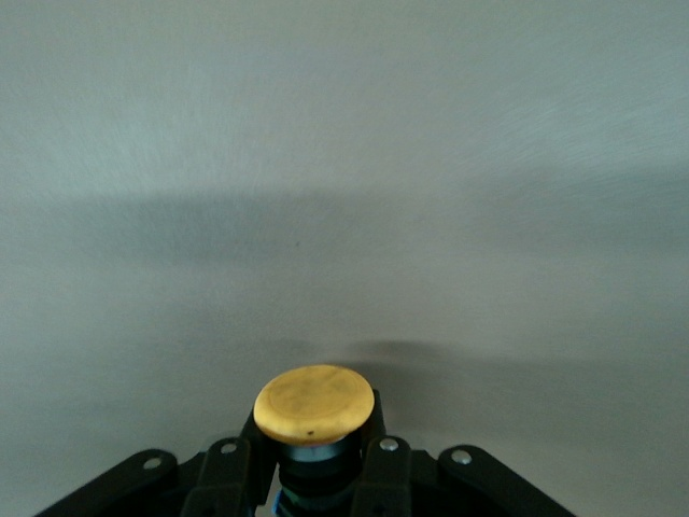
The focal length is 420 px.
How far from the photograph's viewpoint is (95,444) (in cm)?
21.4

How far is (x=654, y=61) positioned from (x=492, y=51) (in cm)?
5.5

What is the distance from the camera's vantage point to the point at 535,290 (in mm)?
164

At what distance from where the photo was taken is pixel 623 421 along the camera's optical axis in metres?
0.168

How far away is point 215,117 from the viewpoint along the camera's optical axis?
171 millimetres

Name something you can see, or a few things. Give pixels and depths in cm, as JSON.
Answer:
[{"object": "cap", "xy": [314, 404], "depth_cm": 13.4}]

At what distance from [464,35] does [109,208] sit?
16.3cm

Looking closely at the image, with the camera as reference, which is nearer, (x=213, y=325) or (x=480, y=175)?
(x=480, y=175)

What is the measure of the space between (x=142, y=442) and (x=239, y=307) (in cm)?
9.1

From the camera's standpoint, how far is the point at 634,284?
15.8 centimetres

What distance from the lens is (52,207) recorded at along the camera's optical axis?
187 millimetres

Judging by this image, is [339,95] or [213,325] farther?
[213,325]

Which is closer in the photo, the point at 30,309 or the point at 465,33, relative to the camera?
the point at 465,33

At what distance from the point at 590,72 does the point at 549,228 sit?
5.7 cm

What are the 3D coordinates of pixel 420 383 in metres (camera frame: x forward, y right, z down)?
(0.179, 0.032, 0.053)

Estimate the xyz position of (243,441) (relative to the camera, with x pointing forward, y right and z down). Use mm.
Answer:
(121, -30, 53)

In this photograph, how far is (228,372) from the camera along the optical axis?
193 millimetres

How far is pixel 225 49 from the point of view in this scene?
0.163 m
